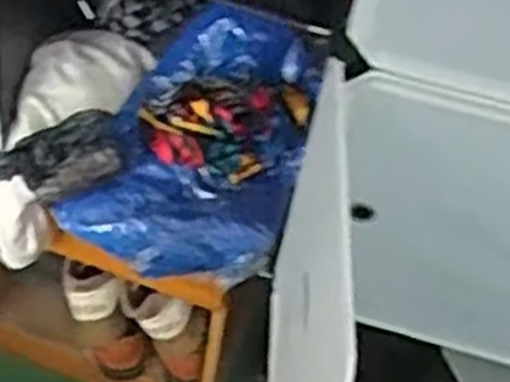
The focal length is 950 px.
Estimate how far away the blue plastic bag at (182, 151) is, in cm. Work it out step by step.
Edge pixels: (280, 23), (137, 272)
Physical span ≈ 33.5 cm
Apparent span = √((280 - 137)² + (272 - 23)²) = 287 px
Depth = focal length × physical span / apparent span = 950 × 33.5 / 287 = 110.9 cm
